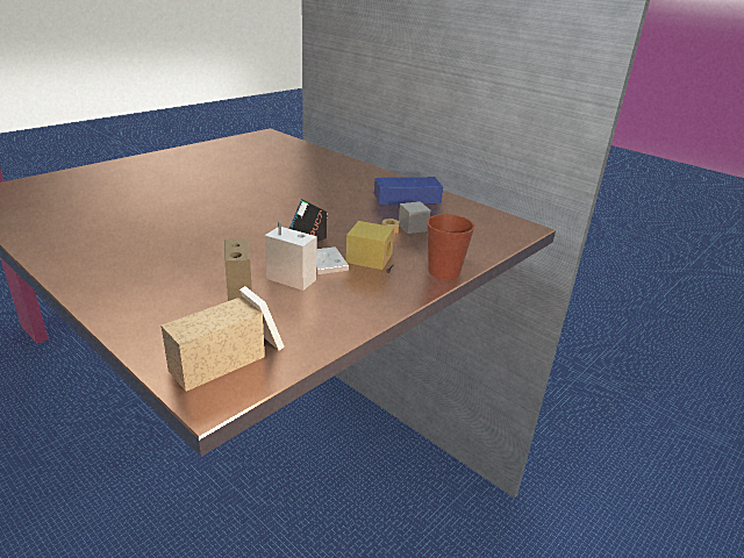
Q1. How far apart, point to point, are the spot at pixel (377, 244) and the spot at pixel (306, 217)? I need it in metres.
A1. 0.18 m

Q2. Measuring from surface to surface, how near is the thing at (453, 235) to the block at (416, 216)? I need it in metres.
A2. 0.12 m

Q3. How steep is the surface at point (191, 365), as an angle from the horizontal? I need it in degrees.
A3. 90 deg

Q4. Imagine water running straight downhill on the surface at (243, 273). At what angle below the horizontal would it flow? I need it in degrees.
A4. 90 deg

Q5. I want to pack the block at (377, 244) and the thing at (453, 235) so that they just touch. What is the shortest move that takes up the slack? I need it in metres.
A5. 0.07 m

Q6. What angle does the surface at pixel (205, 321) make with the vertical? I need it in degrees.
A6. 90 deg

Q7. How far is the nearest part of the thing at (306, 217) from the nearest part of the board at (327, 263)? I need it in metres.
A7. 0.04 m

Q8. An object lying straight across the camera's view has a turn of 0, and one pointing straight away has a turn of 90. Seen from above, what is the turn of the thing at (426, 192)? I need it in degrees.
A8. 10 deg

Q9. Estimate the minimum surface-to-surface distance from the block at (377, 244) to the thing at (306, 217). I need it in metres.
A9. 0.07 m

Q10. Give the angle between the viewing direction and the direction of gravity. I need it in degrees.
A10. 60 deg

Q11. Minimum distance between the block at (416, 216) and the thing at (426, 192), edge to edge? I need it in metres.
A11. 0.09 m

